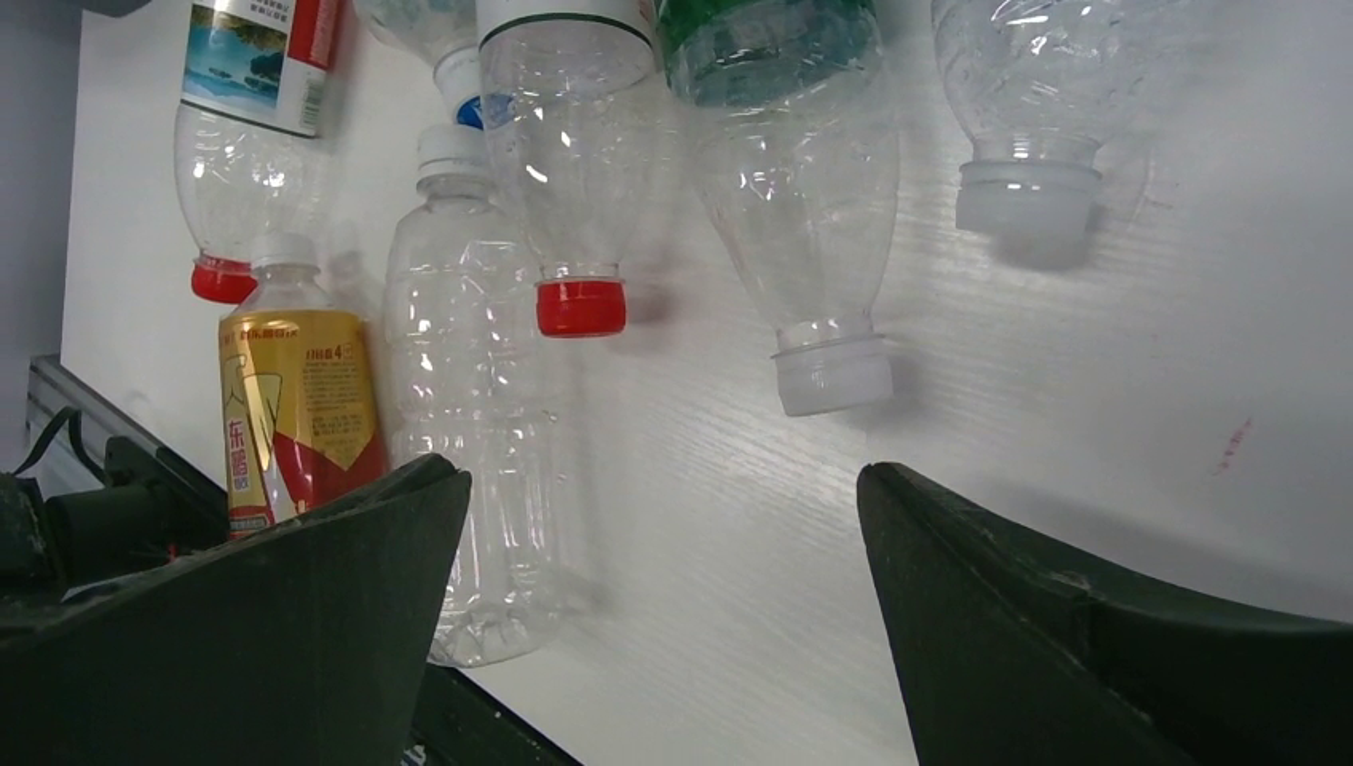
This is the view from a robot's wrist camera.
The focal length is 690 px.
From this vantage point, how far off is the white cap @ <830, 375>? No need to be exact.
I'd estimate 19 cm.

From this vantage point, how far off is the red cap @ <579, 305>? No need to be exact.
I'd estimate 24 cm.

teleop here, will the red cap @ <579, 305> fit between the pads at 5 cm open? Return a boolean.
true

